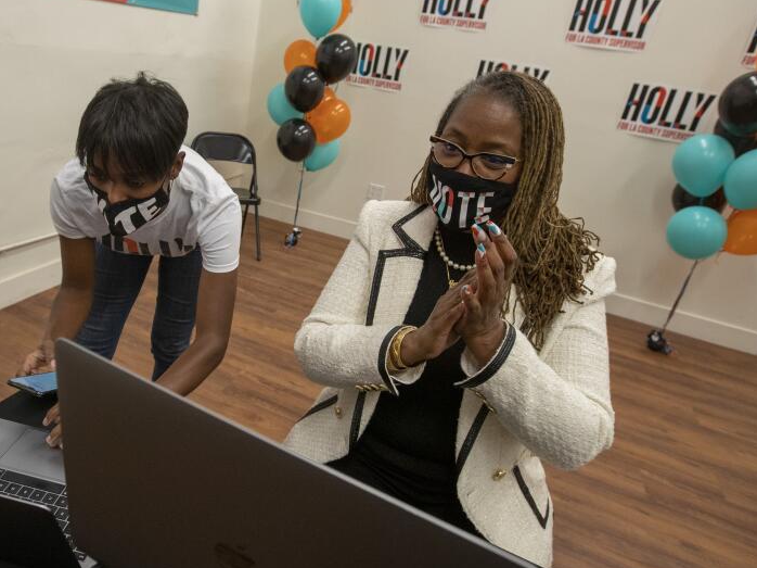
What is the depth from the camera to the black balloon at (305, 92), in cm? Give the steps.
Edge pixels: (305, 66), (305, 113)
Physical span across the line of sight ≈ 29.3 cm
Apparent span = 113 - 66 = 47 px
Focal length ≈ 520 px
Distance from the camera = focal length · physical span / apparent span = 520 · 29.3 / 47 = 324.2 cm
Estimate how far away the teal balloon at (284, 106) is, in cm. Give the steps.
Edge pixels: (277, 83), (299, 118)
Physical span across the line of sight ≈ 28.2 cm
Apparent span = √((299 - 277)² + (118 - 83)²) = 41 px
Distance from the camera = focal length · physical span / apparent span = 520 · 28.2 / 41 = 357.7 cm
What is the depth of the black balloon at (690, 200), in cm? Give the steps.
Edge pixels: (670, 198), (725, 199)
Physical span across the line of sight ≈ 32.2 cm
Apparent span = √((725 - 670)² + (199 - 198)²) = 55 px
Distance from the camera = focal length · physical span / apparent span = 520 · 32.2 / 55 = 304.4 cm
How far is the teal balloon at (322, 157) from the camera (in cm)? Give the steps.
Edge pixels: (303, 161), (339, 151)
Physical span across the line of sight ≈ 27.0 cm
Apparent span = √((339 - 303)² + (161 - 151)²) = 37 px
Distance from the camera = focal length · physical span / apparent span = 520 · 27.0 / 37 = 379.5 cm
